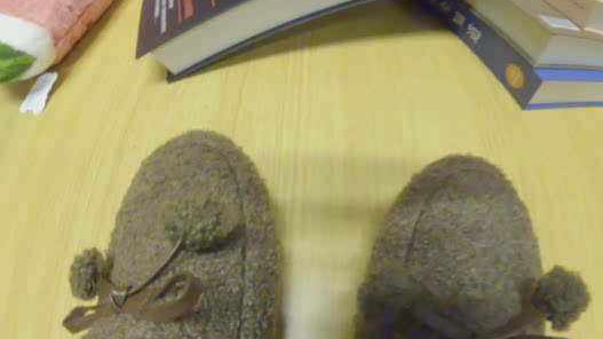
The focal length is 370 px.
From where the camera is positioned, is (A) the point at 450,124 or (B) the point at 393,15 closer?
(A) the point at 450,124

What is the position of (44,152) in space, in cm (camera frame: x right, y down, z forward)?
(-20.5, -2.9, 24.9)

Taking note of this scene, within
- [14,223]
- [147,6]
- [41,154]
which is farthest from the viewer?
[147,6]

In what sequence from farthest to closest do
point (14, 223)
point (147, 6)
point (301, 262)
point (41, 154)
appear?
point (147, 6) > point (41, 154) > point (14, 223) > point (301, 262)

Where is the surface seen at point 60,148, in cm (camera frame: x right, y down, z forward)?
(-18.8, -3.1, 24.9)

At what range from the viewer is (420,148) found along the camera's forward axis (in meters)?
0.230

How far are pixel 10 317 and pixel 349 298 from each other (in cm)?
21.8

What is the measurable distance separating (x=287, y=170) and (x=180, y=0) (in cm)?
19.9

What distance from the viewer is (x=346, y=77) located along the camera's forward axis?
0.273 m

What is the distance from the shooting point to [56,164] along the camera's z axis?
23.9 centimetres

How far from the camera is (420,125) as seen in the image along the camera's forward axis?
0.795 ft

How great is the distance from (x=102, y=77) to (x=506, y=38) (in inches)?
13.53

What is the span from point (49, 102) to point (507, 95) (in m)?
0.399

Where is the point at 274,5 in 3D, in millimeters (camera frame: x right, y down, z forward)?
(-15, -137, 238)

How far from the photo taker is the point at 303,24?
31.8 cm

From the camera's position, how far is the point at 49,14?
0.822 feet

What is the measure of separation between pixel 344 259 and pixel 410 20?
10.94 inches

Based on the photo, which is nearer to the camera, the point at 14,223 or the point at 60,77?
the point at 14,223

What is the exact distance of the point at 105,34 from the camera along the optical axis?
346 mm

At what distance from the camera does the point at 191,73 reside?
0.285m

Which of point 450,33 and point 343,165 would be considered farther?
point 450,33

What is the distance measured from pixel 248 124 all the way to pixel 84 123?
0.461 feet

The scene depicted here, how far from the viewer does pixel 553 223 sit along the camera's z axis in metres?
0.196
